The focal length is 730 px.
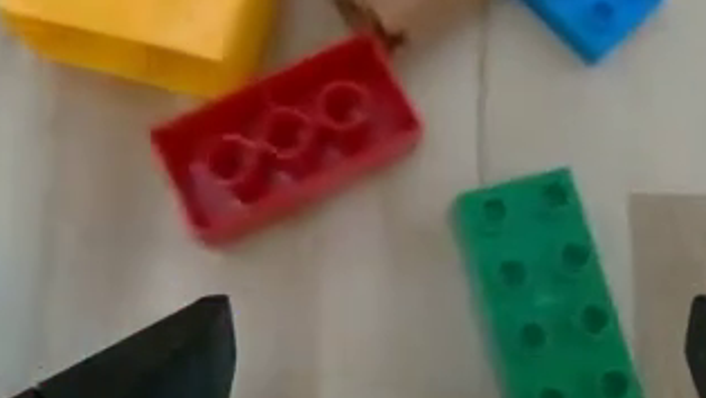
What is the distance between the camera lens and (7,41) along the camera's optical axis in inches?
8.74

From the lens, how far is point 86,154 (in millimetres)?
213

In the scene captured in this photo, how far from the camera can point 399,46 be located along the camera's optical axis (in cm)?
20.2

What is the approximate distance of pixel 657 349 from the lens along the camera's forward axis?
0.639ft

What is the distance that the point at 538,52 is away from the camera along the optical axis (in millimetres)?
216

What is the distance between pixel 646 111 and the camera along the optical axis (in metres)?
0.211

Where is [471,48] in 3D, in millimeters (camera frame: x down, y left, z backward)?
(-45, -36, -217)

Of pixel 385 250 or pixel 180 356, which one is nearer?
pixel 180 356

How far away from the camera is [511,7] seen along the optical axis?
219mm

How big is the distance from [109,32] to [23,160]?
52 mm

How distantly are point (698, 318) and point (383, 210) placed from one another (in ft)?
0.371

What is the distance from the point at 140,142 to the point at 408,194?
7.8cm

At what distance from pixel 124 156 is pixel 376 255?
7.7 cm

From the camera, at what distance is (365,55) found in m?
0.196

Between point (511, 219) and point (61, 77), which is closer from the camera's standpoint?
point (511, 219)

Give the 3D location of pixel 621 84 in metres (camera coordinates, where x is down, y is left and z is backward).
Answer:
(-0.034, -0.081, -0.213)

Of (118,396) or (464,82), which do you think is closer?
(118,396)

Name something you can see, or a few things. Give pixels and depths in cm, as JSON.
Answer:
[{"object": "green block", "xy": [549, 300], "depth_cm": 17.9}, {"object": "red block", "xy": [284, 133], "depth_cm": 19.4}]
